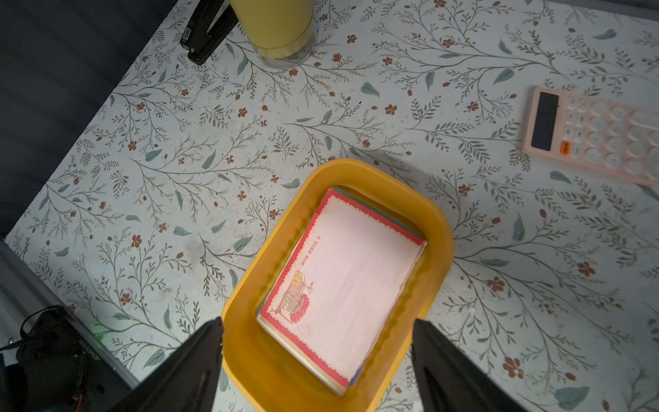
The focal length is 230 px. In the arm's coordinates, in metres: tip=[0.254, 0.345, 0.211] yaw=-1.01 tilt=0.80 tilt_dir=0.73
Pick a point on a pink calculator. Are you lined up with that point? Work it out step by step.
Pink calculator: pixel (566, 119)
Going straight down, the gripper lands at: (348, 302)
Gap right in the picture ≈ 0.267 m
Gap up in the picture ≈ 0.198 m
Picture right, in the arm's axes = (cos(yaw), sin(yaw)) = (cos(-1.01), sin(-1.01)) = (0.532, -0.847)
Picture up, in the arm's axes = (-sin(yaw), cos(yaw)) = (0.847, 0.532)
Move = gap right * picture right + gap up * picture up = 0.267 * (0.532, -0.847) + 0.198 * (0.847, 0.532) = (0.310, -0.121) m
New position = tip + move = (0.254, 0.345) + (0.310, -0.121) = (0.564, 0.224) m
Distance to move = sqrt(0.310^2 + (-0.121)^2) = 0.333 m
Lined up (within 0.02 m)? 0.333 >= 0.02, so no
